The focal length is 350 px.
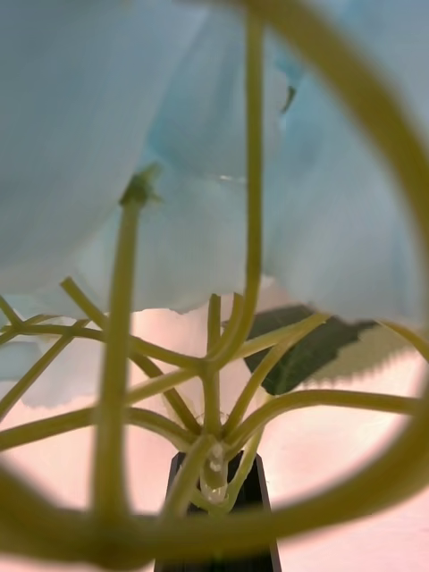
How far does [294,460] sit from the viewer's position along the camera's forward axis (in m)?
0.16

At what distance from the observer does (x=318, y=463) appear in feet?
0.53

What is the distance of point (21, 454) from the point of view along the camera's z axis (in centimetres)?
18.0

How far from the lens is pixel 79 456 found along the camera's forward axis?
0.18 metres

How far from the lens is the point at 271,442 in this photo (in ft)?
0.54

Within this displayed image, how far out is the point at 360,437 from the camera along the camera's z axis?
6.16 inches

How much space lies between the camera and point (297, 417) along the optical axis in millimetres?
161

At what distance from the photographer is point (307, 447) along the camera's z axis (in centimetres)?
16.2

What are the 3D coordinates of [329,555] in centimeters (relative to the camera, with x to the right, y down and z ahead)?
(5.7, 12.9, 16.7)

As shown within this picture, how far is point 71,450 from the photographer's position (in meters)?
0.18
